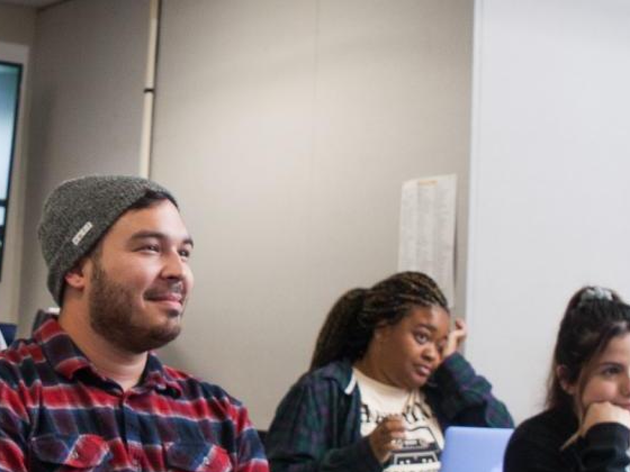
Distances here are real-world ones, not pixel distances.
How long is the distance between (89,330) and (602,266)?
336cm

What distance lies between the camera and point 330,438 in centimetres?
402

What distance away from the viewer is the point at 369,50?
569 cm

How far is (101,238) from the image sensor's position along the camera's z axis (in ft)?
7.76

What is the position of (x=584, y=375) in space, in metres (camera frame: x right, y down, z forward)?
(0.52, 0.28, 3.17)

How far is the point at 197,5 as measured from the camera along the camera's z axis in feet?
21.7

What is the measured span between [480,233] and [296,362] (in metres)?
1.13

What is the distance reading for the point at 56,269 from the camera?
95.7 inches

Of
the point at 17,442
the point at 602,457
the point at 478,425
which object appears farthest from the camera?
the point at 478,425

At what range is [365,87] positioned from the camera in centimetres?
568

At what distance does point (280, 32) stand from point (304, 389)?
244 cm

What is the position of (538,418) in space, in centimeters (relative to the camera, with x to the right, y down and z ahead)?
(44, 37, 320)

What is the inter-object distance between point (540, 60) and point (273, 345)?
1525 mm

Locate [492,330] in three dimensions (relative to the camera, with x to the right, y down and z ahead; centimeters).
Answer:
(55, 30, 505)

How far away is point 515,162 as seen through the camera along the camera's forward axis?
17.0 ft

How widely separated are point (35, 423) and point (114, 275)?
26cm

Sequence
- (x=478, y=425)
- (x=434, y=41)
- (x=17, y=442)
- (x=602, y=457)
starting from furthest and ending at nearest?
(x=434, y=41) > (x=478, y=425) > (x=602, y=457) > (x=17, y=442)

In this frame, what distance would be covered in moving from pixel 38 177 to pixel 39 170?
4cm

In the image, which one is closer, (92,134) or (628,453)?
(628,453)

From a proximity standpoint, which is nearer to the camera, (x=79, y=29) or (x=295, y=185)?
(x=295, y=185)

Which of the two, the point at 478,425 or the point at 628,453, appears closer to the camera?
the point at 628,453

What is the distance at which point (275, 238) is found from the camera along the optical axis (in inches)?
238

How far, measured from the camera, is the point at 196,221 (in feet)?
21.3
